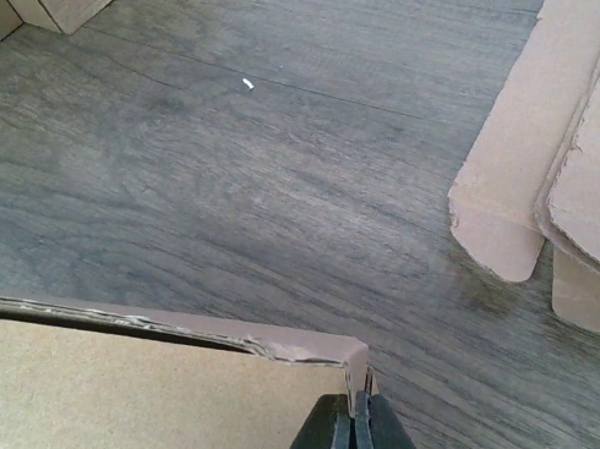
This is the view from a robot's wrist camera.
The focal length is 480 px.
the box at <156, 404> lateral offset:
Left 4.3 cm
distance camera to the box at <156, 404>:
10.4 cm
